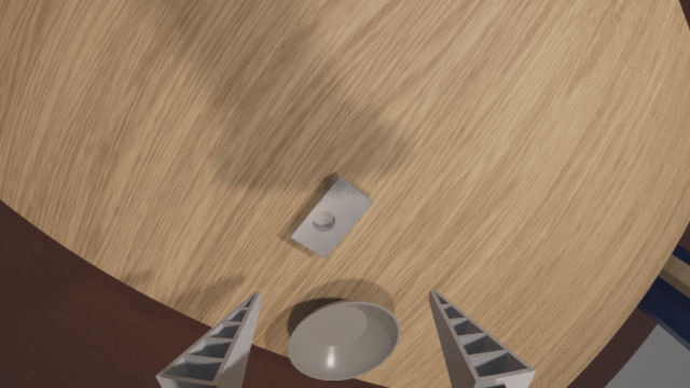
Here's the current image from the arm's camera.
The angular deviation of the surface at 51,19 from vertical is 90 deg.
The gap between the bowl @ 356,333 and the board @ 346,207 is 4.3 centimetres.
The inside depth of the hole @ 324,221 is 1.0 centimetres.
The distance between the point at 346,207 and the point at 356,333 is 15.9 centimetres.
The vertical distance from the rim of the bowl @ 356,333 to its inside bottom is 2.8 centimetres.
